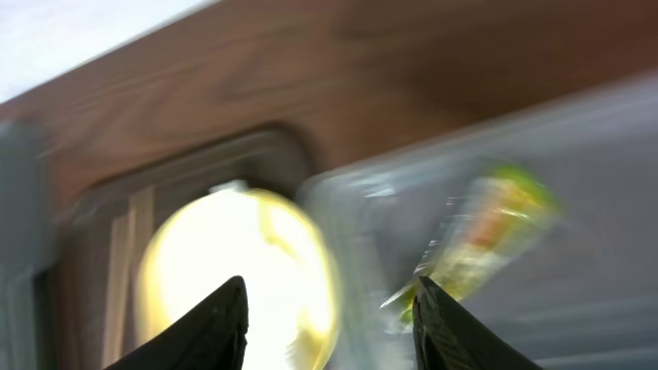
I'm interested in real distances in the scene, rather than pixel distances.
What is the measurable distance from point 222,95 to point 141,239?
171 mm

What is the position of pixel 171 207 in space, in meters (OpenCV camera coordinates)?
(-0.156, 0.024, 0.336)

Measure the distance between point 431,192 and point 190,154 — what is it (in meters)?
0.233

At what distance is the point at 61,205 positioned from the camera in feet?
1.262

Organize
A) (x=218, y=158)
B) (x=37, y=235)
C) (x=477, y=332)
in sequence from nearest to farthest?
(x=477, y=332), (x=218, y=158), (x=37, y=235)

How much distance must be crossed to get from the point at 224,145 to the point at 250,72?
3.04 inches

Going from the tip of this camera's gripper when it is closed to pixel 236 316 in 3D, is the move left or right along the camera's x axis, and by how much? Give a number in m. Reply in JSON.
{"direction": "left", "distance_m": 0.024}

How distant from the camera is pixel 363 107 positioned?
0.293 meters

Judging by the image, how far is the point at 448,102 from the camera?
0.896 ft

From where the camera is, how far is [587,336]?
9.08 inches

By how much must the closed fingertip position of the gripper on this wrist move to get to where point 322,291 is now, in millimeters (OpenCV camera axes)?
(-3, 54, 181)

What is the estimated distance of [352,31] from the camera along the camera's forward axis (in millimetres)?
303

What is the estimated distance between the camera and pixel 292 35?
320mm

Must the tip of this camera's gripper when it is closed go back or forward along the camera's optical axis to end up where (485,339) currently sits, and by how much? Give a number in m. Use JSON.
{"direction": "back", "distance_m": 0.031}

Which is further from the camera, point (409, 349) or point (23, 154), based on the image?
point (23, 154)

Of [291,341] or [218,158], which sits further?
[218,158]

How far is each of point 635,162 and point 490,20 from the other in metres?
0.150

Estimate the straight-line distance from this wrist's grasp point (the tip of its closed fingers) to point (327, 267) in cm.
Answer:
18.3

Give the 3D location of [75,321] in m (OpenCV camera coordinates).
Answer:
(-0.271, 0.149, 0.357)

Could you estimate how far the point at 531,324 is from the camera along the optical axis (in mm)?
240

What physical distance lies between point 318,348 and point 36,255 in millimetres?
322

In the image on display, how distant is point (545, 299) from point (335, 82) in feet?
0.786

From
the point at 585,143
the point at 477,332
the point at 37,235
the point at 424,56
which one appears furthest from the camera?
the point at 37,235

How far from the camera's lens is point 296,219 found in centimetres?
27.9

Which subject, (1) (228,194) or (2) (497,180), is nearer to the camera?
(2) (497,180)

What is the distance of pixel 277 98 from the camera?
1.044 feet

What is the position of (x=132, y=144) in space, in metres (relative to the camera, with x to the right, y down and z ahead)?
(-0.213, -0.043, 0.365)
